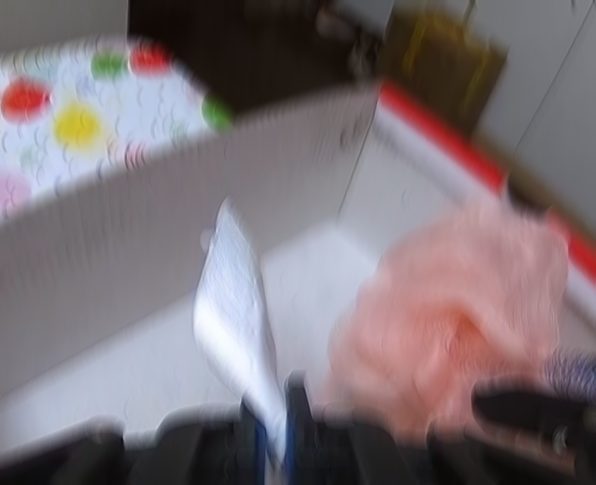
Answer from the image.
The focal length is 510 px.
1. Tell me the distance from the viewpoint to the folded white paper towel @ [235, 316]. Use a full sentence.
The folded white paper towel @ [235, 316] appears at a camera distance of 13.8 cm.
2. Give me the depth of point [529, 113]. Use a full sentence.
In this image, the depth of point [529, 113] is roughly 163.5 cm.
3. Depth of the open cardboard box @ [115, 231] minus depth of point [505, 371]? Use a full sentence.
The range offset of the open cardboard box @ [115, 231] beyond point [505, 371] is 4.8 cm.
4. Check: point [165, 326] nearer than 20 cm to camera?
no
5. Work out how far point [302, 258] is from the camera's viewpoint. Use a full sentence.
From the viewpoint of this photo, point [302, 258] is 31.4 cm away.
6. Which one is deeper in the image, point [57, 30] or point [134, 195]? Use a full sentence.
Between point [134, 195] and point [57, 30], the object deeper in the scene is point [57, 30].
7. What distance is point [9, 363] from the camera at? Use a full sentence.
Looking through the camera, point [9, 363] is about 19.5 cm away.
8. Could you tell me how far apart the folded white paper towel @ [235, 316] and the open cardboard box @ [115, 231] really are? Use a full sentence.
A straight line from the folded white paper towel @ [235, 316] to the open cardboard box @ [115, 231] would be 8.7 cm long.
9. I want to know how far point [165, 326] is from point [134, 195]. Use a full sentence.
In the real scene, point [165, 326] and point [134, 195] are separated by 9.1 cm, point to point.
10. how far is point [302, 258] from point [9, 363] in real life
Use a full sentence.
Point [9, 363] and point [302, 258] sit about 18.1 cm from each other.
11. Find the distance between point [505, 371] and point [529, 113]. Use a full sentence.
Between point [505, 371] and point [529, 113], the distance is 173.5 cm.
